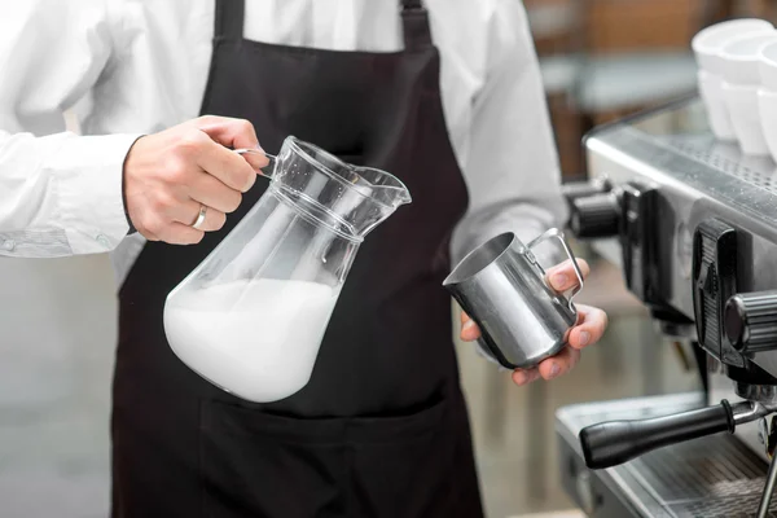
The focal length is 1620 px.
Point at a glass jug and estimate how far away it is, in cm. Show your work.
Pixel: (279, 273)
Opposite edges: (209, 380), (351, 167)
Span in pixels = √((351 − 209)² + (380 − 167)²) = 256 px
Actual span ≈ 20.8 cm
Distance = focal length × actual span / span in pixels = 1620 × 20.8 / 256 = 131.6 cm
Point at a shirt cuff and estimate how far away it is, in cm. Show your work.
Pixel: (92, 191)
Opposite edges: (91, 253), (95, 136)
Span in pixels = √((95 − 91)² + (253 − 136)²) = 117 px
Actual span ≈ 9.7 cm
Distance = focal length × actual span / span in pixels = 1620 × 9.7 / 117 = 134.3 cm
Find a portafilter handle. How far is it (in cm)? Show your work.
Pixel: (661, 433)
Opposite edges: (583, 451), (772, 409)
Span in pixels = √((772 − 583)² + (451 − 409)²) = 194 px
Actual span ≈ 15.5 cm
Distance = focal length × actual span / span in pixels = 1620 × 15.5 / 194 = 129.4 cm
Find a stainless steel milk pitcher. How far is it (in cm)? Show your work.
Pixel: (514, 299)
Opposite edges: (483, 244), (548, 356)
Span in pixels = √((548 − 483)² + (356 − 244)²) = 129 px
Actual span ≈ 11.1 cm
Distance = focal length × actual span / span in pixels = 1620 × 11.1 / 129 = 139.4 cm
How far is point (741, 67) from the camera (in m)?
1.467
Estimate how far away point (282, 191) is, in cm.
131.1
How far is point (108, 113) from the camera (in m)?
1.530
